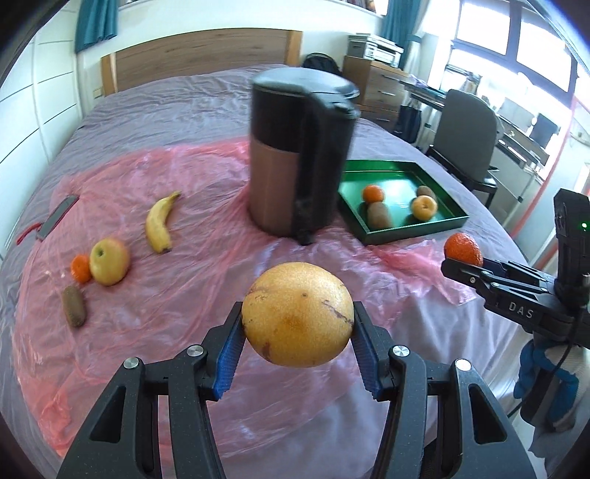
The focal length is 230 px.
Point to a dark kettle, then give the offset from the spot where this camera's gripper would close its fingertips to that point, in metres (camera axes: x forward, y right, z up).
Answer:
(301, 155), offset (0.109, 0.006, 0.140)

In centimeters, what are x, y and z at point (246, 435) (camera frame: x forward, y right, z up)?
(16.0, -4.8, -18.0)

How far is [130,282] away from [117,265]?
0.106 feet

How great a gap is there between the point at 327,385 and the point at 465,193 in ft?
2.097

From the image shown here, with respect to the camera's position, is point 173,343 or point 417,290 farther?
point 417,290

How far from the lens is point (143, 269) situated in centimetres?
27.8

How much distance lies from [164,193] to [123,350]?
28.6cm

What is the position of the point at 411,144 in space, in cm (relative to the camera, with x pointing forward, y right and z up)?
(172.0, 106.3, 96.3)

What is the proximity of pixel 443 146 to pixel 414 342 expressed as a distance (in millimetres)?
1283

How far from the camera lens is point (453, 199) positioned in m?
0.429

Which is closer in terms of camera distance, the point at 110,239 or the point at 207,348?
the point at 207,348

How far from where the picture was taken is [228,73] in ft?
3.423

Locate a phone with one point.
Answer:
(57, 221)

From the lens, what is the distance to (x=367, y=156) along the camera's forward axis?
546 millimetres

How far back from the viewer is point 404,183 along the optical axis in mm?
493

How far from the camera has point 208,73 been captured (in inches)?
46.49

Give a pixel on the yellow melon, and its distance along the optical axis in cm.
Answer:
[297, 314], 8.4 cm

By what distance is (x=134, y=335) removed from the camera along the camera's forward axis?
0.687 ft

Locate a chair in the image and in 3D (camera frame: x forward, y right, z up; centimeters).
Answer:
(466,129), at (82.1, 90.9, 63.8)

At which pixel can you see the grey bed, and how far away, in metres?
(177, 111), 0.752 metres

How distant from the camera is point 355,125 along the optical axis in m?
0.166

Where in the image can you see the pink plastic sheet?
(192, 295)

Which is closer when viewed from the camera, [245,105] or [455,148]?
[245,105]
